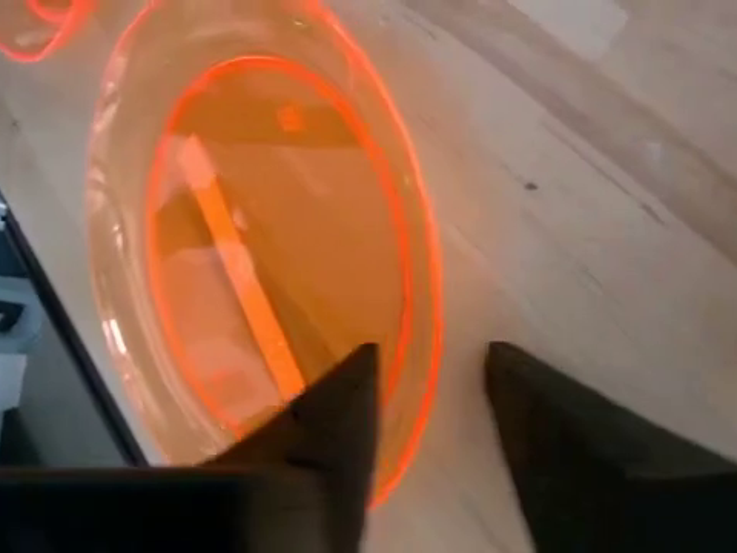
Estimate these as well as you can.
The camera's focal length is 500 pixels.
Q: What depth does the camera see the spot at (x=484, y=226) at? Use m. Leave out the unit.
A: 0.091
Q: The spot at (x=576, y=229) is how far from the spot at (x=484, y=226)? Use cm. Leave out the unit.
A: 1.7
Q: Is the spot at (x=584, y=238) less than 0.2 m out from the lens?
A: yep
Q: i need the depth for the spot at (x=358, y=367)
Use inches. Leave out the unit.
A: 3.5
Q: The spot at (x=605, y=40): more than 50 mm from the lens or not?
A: yep
